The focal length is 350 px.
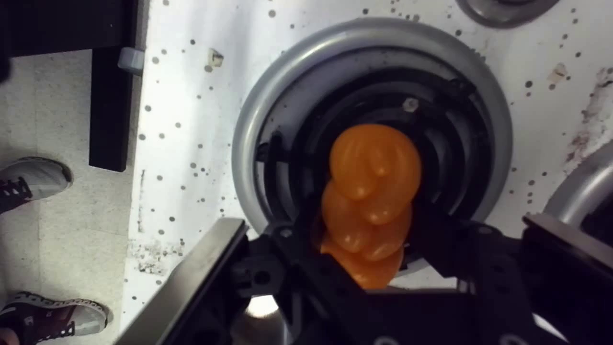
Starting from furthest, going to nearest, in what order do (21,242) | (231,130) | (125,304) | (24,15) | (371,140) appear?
(21,242)
(24,15)
(125,304)
(231,130)
(371,140)

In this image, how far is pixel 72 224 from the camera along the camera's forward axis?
0.838 meters

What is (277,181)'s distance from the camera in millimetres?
172

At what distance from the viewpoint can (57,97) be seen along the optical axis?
72.5cm

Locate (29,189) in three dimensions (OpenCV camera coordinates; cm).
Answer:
(-58.2, 3.5, 74.0)

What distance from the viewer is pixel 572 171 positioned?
0.608ft

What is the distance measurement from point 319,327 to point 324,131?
0.096 metres

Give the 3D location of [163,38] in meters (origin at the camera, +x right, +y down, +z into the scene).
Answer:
(-0.063, -0.060, 0.156)

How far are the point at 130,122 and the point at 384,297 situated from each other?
77.5cm

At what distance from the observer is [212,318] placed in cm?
8.6

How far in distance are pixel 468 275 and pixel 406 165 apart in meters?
0.054

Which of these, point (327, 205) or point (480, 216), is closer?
point (327, 205)

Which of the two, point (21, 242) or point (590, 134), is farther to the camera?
point (21, 242)

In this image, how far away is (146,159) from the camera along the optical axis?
177 mm

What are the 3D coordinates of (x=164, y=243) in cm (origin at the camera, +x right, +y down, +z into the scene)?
(-7.8, 3.9, 19.5)

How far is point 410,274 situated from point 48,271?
3.297ft

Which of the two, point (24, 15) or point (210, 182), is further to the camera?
point (24, 15)

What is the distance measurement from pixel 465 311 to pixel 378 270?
0.062 meters

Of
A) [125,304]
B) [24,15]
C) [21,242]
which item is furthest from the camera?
[21,242]

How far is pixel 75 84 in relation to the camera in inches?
28.18

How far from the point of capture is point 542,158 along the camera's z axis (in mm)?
182

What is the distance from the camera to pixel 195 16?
0.501ft
